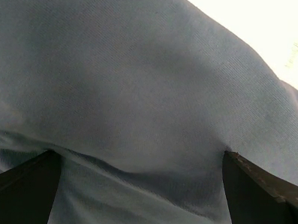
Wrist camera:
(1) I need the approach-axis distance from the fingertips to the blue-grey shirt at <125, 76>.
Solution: 1.8 centimetres
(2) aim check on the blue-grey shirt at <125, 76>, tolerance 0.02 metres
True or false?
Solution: false
